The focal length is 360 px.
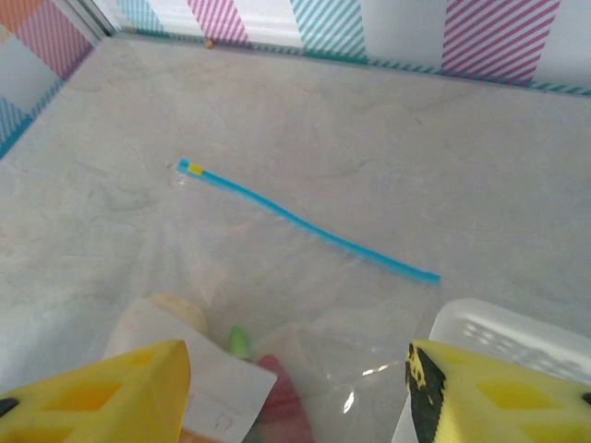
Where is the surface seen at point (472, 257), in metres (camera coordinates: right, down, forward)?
(0.145, 0.028, 0.288)

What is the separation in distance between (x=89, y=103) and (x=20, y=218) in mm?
196

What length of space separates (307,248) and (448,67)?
24.9cm

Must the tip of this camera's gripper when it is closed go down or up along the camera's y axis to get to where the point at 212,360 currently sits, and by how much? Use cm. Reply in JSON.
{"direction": "down", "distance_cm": 5.6}

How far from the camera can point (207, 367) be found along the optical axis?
23.7 centimetres

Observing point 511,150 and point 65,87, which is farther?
point 65,87

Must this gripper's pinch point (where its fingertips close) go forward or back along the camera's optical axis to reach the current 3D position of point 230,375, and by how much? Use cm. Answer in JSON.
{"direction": "forward", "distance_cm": 14.0}

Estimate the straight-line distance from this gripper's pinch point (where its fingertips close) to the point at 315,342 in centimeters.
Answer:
21.4

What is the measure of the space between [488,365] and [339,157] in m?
0.309

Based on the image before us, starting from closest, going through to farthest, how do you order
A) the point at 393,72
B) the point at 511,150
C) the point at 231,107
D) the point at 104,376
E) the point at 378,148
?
the point at 104,376
the point at 511,150
the point at 378,148
the point at 393,72
the point at 231,107

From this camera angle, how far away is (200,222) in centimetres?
38.5

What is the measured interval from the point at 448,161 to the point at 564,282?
13.3 cm

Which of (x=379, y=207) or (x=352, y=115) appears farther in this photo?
(x=352, y=115)

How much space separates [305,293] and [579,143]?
0.264m

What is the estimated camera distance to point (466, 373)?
0.233 feet

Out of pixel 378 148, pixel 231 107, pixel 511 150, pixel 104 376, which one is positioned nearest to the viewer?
pixel 104 376

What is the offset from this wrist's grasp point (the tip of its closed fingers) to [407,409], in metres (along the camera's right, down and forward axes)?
(0.059, 0.062, 0.095)

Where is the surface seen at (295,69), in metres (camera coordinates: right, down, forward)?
(0.006, -0.188, 0.444)

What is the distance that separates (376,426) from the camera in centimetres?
25.8

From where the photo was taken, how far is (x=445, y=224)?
306 mm

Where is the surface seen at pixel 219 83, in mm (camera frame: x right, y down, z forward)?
(-95, -184, 477)

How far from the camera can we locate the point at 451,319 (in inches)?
7.91

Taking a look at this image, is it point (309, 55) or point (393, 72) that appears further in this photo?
point (309, 55)

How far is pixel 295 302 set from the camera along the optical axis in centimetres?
31.6

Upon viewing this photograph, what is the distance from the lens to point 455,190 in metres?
0.317

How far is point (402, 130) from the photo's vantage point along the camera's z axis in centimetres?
36.0

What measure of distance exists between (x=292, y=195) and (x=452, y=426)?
1.006 ft
